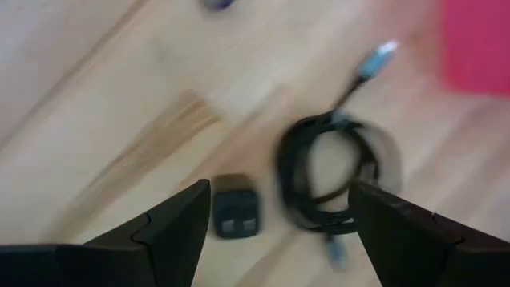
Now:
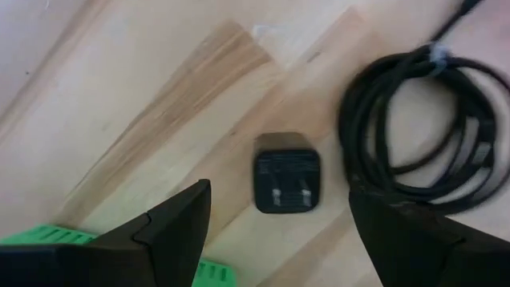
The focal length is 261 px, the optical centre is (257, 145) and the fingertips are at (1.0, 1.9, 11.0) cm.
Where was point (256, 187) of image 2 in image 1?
[215, 218]
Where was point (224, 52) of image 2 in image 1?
[185, 113]
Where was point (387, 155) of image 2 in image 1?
[309, 190]
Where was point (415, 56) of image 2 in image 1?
[325, 118]
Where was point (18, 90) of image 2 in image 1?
out of view
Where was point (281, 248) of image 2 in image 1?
[237, 268]
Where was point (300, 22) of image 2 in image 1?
[243, 92]
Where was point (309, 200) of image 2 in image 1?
[255, 227]
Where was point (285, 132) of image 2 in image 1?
[235, 174]
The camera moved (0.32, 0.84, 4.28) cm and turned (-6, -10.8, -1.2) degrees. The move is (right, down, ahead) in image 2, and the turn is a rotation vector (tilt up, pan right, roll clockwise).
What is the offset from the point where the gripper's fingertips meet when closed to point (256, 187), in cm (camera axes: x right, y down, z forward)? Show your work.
Match in image 1: (215, 218)
Lens distortion: small
With the camera's turn undone = (215, 218) rotated by (6, 10.8, 1.2) degrees = (264, 188)
Shift in x = 264 - 256 = 8 px, too small to triangulate
Depth ≈ 12.0 cm
Right of the camera = (x - centre x) * depth / focal length = (256 - 257) * 12.0 / 261 = 0.0 cm
Down from the camera = (y - centre y) * depth / focal length = (187 - 145) * 12.0 / 261 = 1.9 cm
From the fingertips = (right, down, depth) - fingertips = (0.0, 1.9, 12.0) - (1.0, 1.9, 11.0) = (-1.0, 0.0, 1.0) cm
Between the fingers? maybe
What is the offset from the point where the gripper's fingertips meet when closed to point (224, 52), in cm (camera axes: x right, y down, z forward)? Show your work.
Match in image 1: (185, 113)
Lens distortion: small
With the camera's turn undone = (185, 113) rotated by (6, 10.8, 1.2) degrees = (236, 85)
Shift in y = 85 - 52 = 33 px
Pixels from centre = 85 - 145 = -60 px
Depth = (focal length * move down - pixels from centre * move ahead) / shift = (261 * 0.84 - (-60) * 4.28) / 33 = (219.24 - (-256.8)) / 33 = 476.04 / 33 = 14.4 cm
Right of the camera = (x - centre x) * depth / focal length = (224 - 257) * 14.4 / 261 = -1.8 cm
Down from the camera = (y - centre y) * depth / focal length = (52 - 145) * 14.4 / 261 = -5.1 cm
From the fingertips = (right, down, depth) - fingertips = (-1.8, -5.1, 14.4) - (1.0, 1.9, 11.0) = (-2.8, -7.0, 3.4) cm
Between the fingers? no
